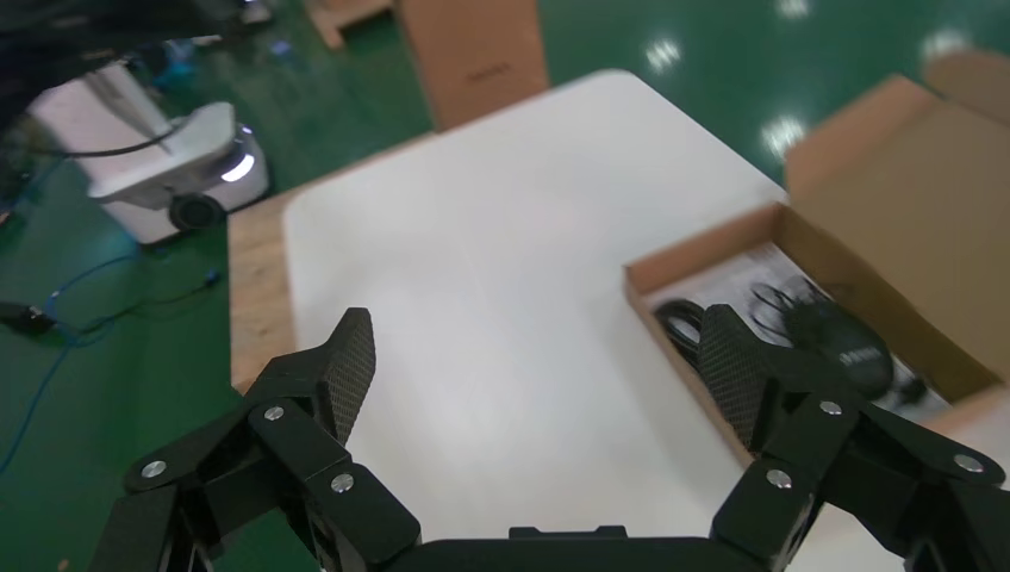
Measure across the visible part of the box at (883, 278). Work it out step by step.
True span ≈ 27.2 cm
Edge pixels: (795, 146), (974, 415)
Span in the image = √((974 - 795)² + (415 - 146)²) = 323 px
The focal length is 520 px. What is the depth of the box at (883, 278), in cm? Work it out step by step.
Distance from the camera = focal length × true span / span in the image = 520 × 27.2 / 323 = 43.8 cm
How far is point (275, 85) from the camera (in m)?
2.91
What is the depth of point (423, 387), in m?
0.53
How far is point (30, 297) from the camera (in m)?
2.10
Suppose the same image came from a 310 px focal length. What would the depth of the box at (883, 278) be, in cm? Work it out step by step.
Distance from the camera = focal length × true span / span in the image = 310 × 27.2 / 323 = 26.1 cm
